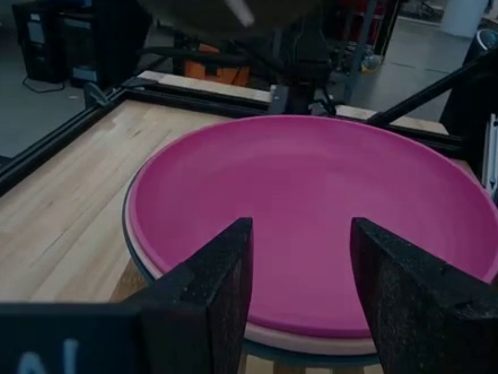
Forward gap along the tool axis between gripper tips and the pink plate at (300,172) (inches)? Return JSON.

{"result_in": 6.0}

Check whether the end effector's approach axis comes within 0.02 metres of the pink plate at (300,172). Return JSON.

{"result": false}

